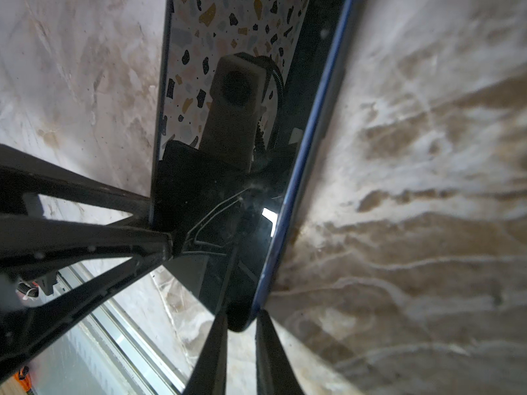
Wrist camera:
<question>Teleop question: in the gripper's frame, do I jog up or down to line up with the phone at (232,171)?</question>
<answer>up</answer>
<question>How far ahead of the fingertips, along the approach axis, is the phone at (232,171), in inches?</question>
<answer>0.9</answer>
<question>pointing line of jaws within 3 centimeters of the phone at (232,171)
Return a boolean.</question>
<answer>false</answer>
